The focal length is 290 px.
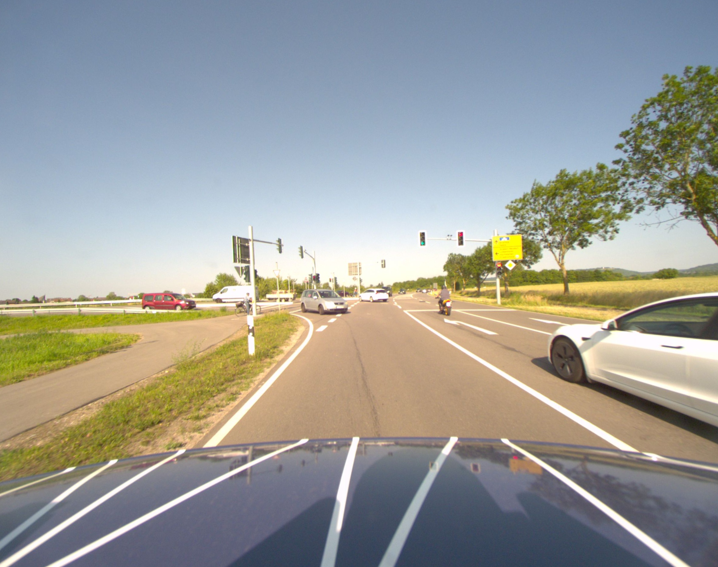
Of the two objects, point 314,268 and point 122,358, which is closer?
point 122,358

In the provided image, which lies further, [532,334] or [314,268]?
[314,268]

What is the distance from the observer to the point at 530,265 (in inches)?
1696

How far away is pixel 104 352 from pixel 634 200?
92.2 ft

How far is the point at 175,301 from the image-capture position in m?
26.7

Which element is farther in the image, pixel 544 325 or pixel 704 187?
pixel 704 187

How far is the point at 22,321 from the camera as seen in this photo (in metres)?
23.6

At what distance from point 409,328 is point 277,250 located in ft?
56.7

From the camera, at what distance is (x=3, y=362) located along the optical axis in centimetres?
913

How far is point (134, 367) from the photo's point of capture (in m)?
7.68

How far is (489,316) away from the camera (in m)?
15.7

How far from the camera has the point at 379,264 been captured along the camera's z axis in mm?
47744

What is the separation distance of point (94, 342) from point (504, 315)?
19.8 meters

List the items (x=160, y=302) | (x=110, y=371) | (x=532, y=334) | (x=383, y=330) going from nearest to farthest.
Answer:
(x=110, y=371), (x=532, y=334), (x=383, y=330), (x=160, y=302)

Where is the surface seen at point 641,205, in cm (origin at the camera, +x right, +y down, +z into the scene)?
(1767, -486, 1845)

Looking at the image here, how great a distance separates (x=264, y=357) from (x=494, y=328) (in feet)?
28.3

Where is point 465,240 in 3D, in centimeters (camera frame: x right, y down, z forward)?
(884, -355, 2423)

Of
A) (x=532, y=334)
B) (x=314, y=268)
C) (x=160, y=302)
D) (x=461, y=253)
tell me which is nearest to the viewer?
(x=532, y=334)

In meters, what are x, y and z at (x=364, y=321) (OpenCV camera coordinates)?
(0.29, 1.94, 14.60)

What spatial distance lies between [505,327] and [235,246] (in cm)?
1618

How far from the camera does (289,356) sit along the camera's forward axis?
7.45m

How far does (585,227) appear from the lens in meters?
25.4

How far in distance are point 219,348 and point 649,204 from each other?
80.7 feet
